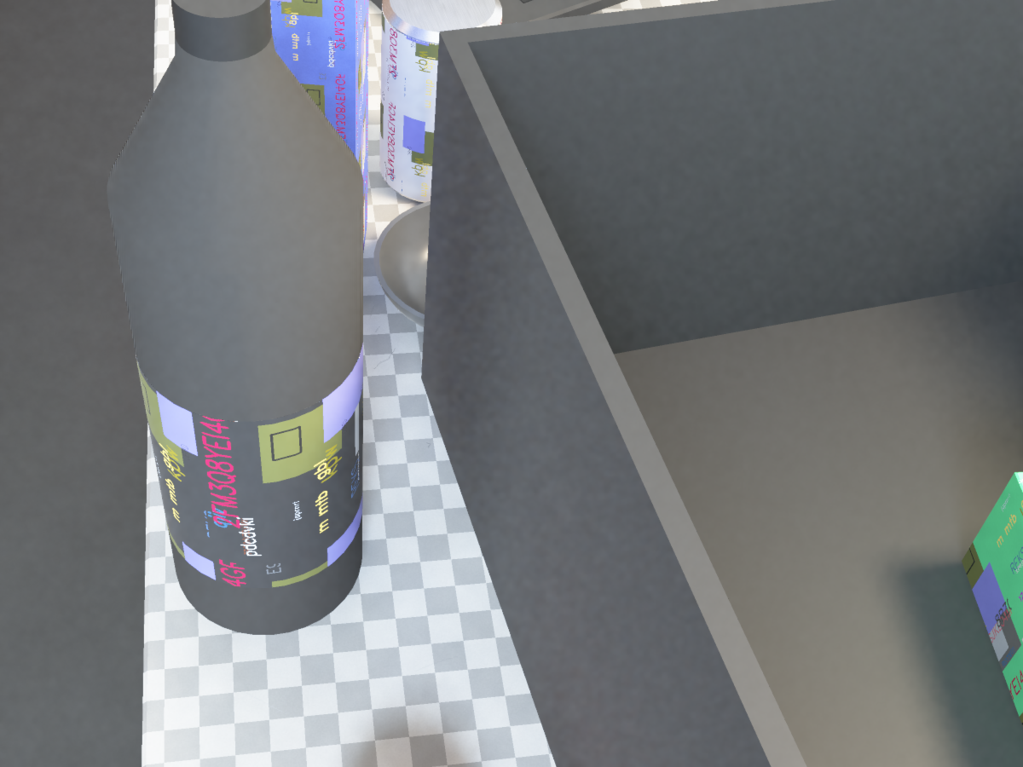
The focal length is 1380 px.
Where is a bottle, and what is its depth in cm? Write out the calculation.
Location: (246, 322)
Opposite edges: (129, 317), (362, 317)
Span in pixels = 362 - 129 = 233 px
Actual span ≈ 8.4 cm
Depth = focal length · actual span / span in pixels = 1380 · 8.4 / 233 = 49.8 cm
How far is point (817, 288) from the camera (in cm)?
76.6
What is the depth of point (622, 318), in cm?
73.4
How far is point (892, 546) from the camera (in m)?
0.69
